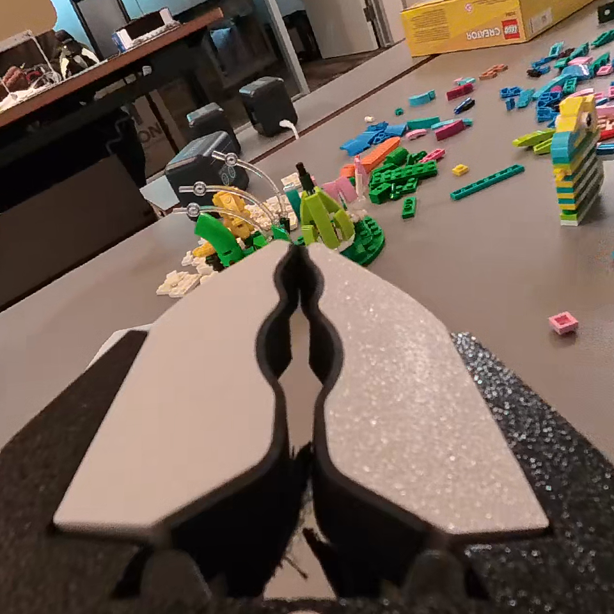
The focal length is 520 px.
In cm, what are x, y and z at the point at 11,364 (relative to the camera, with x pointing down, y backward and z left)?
(4.2, -39.2, 22.7)

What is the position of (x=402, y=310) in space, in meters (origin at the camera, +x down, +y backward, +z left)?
(0.000, -0.102, -0.019)

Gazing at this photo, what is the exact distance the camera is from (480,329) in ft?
0.76

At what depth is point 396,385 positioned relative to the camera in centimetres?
8.5

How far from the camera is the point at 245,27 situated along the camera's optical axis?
398.5 cm

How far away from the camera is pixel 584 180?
10.22 inches

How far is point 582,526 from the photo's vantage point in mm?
66

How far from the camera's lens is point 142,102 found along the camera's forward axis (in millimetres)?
3784

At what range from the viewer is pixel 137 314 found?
0.38 meters

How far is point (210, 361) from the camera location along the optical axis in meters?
0.09

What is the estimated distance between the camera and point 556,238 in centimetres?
26.1
